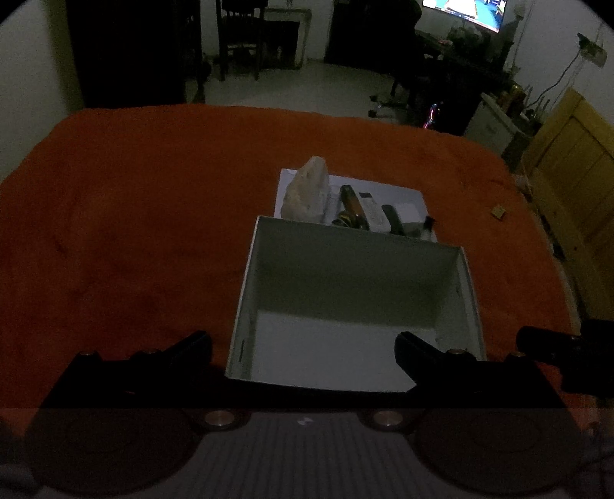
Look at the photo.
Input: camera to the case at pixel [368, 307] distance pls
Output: 51.3 cm
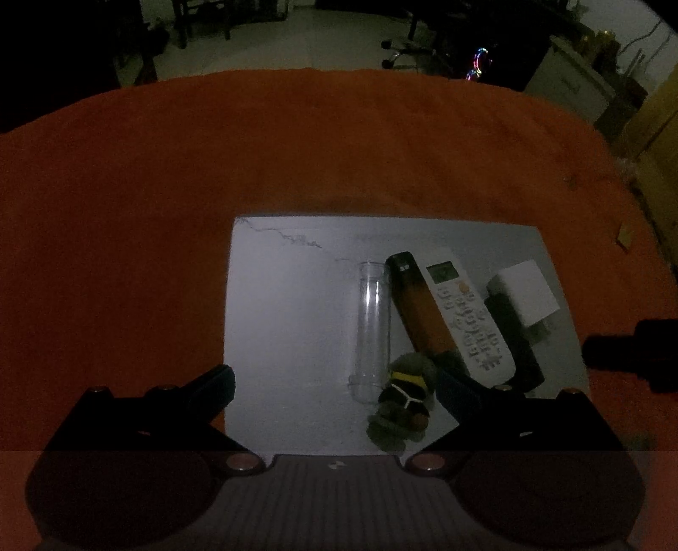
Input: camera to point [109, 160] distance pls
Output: 35.8 cm
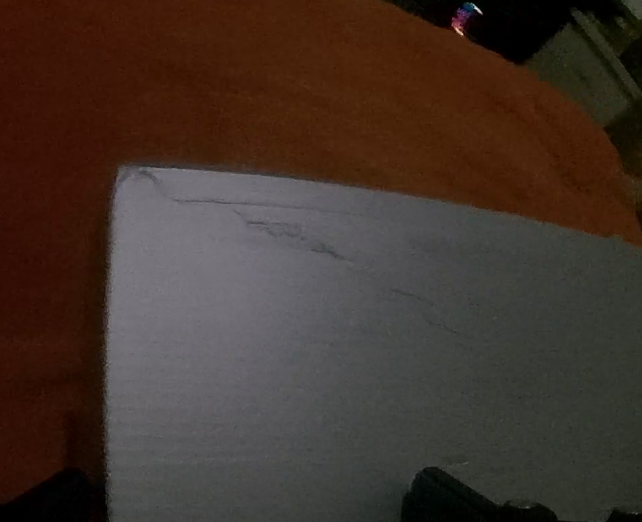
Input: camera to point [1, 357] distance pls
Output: 22.3 cm
